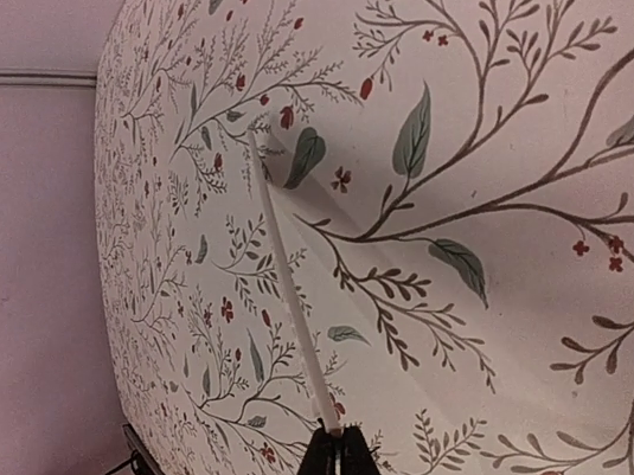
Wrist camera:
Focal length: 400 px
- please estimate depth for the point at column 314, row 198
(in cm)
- Approx. 17.5 centimeters
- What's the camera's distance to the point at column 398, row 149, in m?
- Approx. 0.137 meters
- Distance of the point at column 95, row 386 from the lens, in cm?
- Approx. 70.1 centimeters
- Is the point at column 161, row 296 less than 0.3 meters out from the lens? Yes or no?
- No
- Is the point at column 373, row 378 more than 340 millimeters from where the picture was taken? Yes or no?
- No
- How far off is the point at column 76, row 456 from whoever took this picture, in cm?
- Approx. 65.1 centimeters
